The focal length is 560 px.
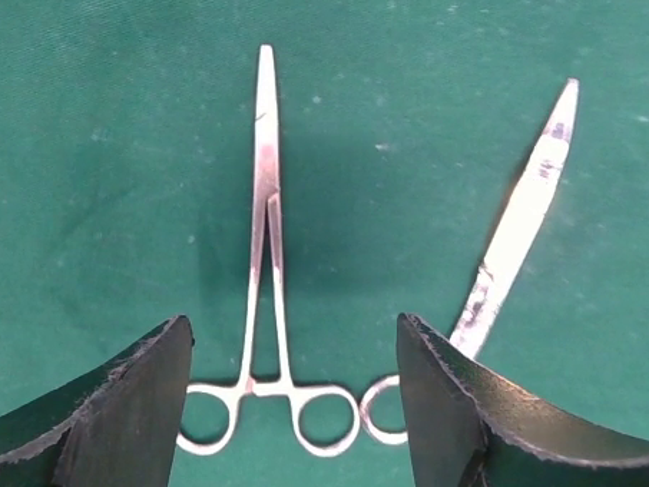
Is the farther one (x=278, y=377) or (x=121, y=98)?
(x=278, y=377)

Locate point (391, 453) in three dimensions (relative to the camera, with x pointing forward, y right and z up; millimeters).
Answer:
(207, 25, -77)

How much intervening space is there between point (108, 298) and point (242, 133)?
2.76 inches

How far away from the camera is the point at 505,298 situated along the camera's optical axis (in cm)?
18.6

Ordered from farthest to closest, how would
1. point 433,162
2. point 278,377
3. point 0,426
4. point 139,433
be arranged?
1. point 278,377
2. point 433,162
3. point 139,433
4. point 0,426

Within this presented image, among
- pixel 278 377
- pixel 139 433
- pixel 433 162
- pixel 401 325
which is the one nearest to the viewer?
pixel 139 433

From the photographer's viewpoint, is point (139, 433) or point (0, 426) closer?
point (0, 426)

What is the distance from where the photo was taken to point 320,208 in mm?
174

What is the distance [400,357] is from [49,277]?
0.11 meters

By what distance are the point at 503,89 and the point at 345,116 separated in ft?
0.15

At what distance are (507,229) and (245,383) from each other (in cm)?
10.2

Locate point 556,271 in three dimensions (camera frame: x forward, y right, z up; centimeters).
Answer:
(18.4, 7.7, -0.9)

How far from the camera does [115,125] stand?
163 millimetres

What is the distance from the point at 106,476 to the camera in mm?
87

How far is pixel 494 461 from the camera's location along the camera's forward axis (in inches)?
2.81

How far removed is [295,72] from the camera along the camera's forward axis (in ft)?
0.52

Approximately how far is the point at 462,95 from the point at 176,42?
0.274ft

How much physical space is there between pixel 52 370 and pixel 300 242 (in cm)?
9.6

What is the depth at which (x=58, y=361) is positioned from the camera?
0.619 feet

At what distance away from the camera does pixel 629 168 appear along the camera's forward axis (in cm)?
17.2

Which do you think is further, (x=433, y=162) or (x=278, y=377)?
(x=278, y=377)

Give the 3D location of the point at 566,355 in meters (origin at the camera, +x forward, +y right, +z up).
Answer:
(0.195, 0.085, -0.039)

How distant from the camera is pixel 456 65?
0.526 ft
